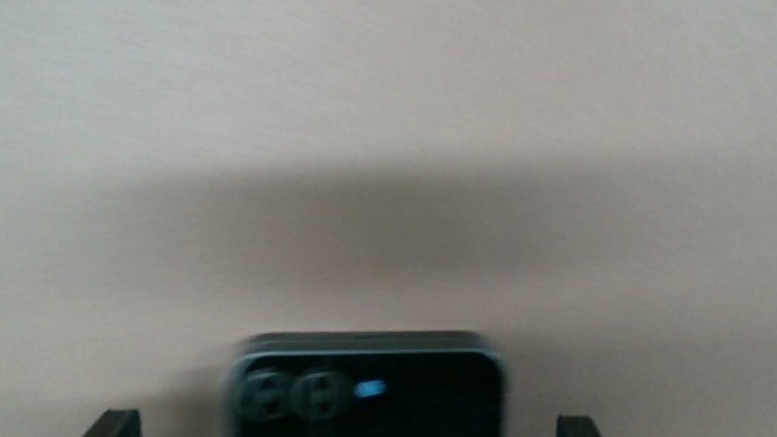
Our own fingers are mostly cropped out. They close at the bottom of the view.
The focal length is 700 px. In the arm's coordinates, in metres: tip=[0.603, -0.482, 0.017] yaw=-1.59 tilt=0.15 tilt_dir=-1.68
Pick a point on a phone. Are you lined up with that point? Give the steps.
Phone: at (363, 436)
Spot straight below the gripper: (346, 405)
Error right in the image ≈ 0.004 m
Error up in the image ≈ -0.009 m
Image right, in the arm's axes = (cos(yaw), sin(yaw)) = (cos(-1.59), sin(-1.59)) = (-0.019, -1.000)
Image up, in the arm's axes = (-sin(yaw), cos(yaw)) = (1.000, -0.019)
Move = error right × image right + error up × image up = 0.004 × (-0.019, -1.000) + (-0.009) × (1.000, -0.019) = (-0.009, -0.004) m
Target = tip + move = (0.603, -0.482) + (-0.009, -0.004) = (0.594, -0.486) m
Distance to move = √((-0.009)² + (-0.004)²) = 0.010 m
Lined up (within 0.02 m)? 0.010 < 0.02, so yes
